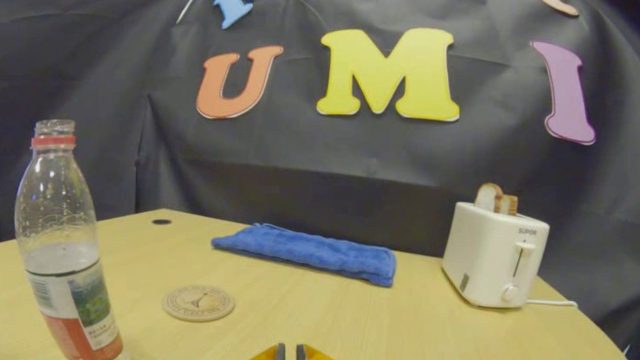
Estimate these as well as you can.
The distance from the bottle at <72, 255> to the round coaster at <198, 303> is 21 centimeters.
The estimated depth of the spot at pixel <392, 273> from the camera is 43 centimeters.
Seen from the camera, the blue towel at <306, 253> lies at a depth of 47 centimeters.
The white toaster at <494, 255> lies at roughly 33 centimeters from the camera.
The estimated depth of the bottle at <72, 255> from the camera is 11 centimeters.
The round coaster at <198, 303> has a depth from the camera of 27 centimeters.
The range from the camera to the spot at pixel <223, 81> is 80 centimeters.
